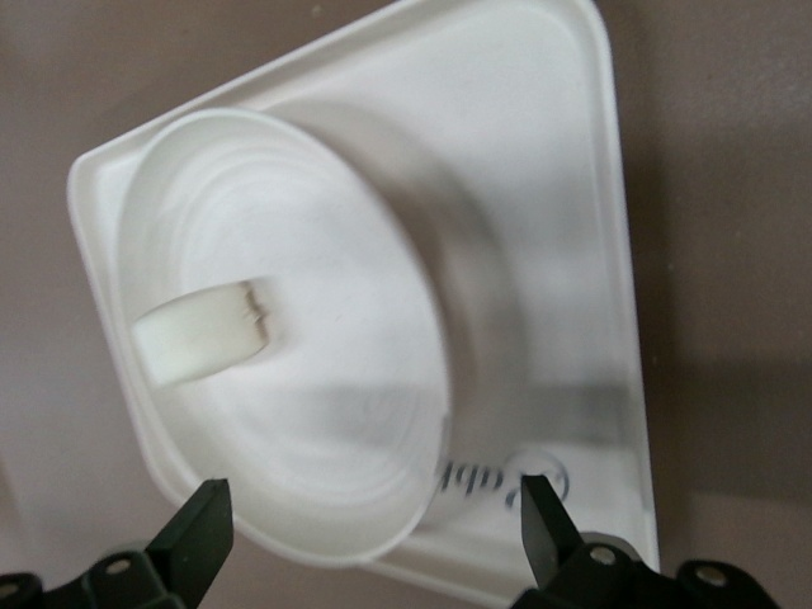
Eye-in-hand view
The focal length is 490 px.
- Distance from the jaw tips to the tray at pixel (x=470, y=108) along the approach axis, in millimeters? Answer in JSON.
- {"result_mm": 10}
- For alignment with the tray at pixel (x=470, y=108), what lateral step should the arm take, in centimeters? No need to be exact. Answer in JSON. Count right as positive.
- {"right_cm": 3}
